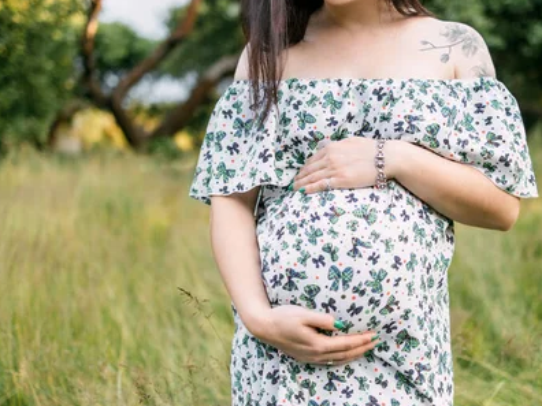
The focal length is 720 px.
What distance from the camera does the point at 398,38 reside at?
5.72ft

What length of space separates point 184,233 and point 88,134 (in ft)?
36.6

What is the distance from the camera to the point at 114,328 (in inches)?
144

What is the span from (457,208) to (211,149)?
613 millimetres

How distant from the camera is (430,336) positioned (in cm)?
161

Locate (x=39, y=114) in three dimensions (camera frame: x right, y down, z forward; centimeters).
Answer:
(-287, -110, 917)

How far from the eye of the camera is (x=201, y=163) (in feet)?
5.91

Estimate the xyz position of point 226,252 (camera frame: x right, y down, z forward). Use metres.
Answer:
(-0.10, 0.11, 1.68)

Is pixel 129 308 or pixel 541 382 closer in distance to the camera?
pixel 541 382

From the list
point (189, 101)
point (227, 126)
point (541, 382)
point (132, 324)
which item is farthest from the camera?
point (189, 101)

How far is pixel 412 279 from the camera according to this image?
154 cm

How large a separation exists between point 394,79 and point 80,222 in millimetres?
4199

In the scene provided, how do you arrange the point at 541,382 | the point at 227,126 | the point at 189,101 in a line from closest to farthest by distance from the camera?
the point at 227,126 → the point at 541,382 → the point at 189,101

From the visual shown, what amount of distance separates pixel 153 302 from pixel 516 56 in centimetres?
747

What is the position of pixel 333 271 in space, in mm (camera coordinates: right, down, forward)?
(131, 144, 1506)

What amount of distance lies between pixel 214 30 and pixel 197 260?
8477mm

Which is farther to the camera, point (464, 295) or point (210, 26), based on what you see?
point (210, 26)

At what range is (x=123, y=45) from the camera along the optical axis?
1581cm

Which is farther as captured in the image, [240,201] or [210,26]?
[210,26]

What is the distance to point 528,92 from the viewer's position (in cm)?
1111

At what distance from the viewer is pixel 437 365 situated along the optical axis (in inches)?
63.5

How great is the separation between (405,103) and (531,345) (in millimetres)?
1714

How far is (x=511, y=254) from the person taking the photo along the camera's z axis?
4.67 metres
